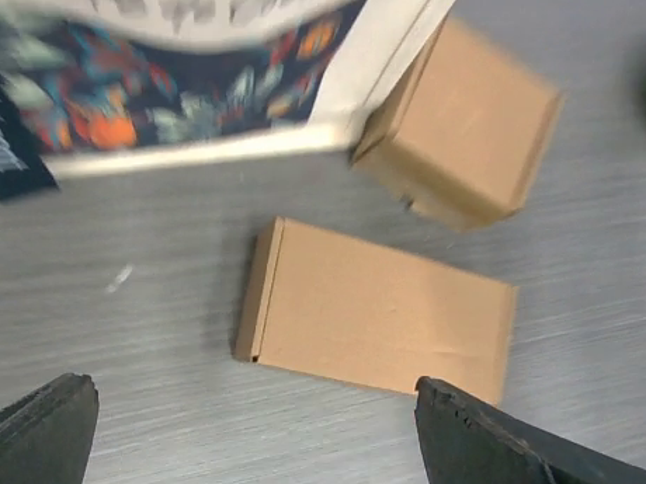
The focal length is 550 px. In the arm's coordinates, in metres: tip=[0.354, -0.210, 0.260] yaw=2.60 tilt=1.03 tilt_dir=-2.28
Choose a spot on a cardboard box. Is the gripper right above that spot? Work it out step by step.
Cardboard box: at (340, 306)
Going straight down, the gripper lands at: (165, 391)
Offset right in the picture ~ 0.102 m
Offset up in the picture ~ 0.053 m
Picture right, in the arm's axes = (cos(yaw), sin(yaw)) = (cos(2.60), sin(2.60)) = (-0.857, 0.516)
Picture up, in the arm's axes = (-sin(yaw), cos(yaw)) = (-0.516, -0.857)
Move = offset right * picture right + offset up * picture up = 0.102 * (-0.857, 0.516) + 0.053 * (-0.516, -0.857) = (-0.115, 0.007) m
Goal = tip + move = (0.354, -0.210) + (-0.115, 0.007) = (0.239, -0.203) m
Length of the move = sqrt((-0.115)**2 + 0.007**2) = 0.115 m
Lined up (within 0.02 m)? 0.115 >= 0.02, so no
